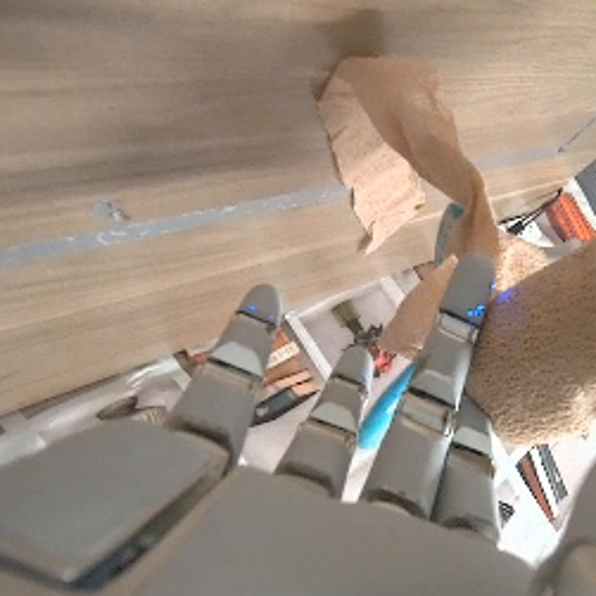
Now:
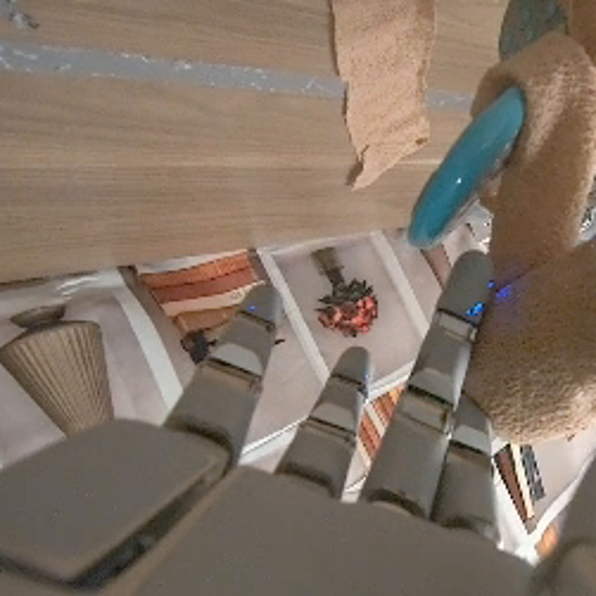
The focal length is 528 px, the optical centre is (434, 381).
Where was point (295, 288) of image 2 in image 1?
[321, 341]
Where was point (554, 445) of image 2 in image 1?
[567, 447]
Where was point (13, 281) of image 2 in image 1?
[93, 382]
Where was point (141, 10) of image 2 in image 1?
[198, 185]
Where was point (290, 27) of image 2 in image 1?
[307, 163]
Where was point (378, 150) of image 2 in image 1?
[383, 222]
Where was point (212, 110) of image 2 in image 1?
[249, 230]
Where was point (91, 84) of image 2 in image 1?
[161, 238]
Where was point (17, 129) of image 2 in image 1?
[107, 279]
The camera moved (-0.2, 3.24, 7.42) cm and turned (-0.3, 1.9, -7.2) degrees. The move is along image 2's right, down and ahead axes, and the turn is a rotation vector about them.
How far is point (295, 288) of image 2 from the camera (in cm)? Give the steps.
Same point in image 1: (321, 341)
Lens distortion: small, but non-square pixels can throw off triangulation
Depth by eye ~ 64.4 cm
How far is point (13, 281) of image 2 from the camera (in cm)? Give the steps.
Same point in image 1: (93, 382)
Lens distortion: small, but non-square pixels can throw off triangulation
Depth by eye ~ 45.0 cm
